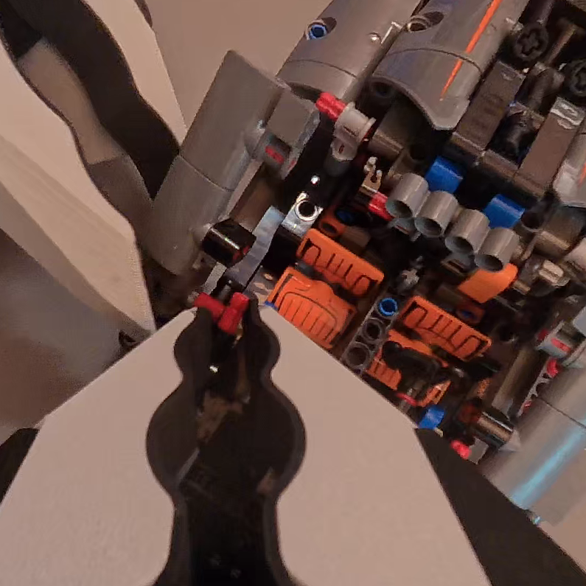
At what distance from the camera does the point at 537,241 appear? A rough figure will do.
~15 cm
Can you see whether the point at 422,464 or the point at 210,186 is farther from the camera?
the point at 210,186
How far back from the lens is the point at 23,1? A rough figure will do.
~15 cm
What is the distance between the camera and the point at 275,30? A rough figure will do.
~23 cm
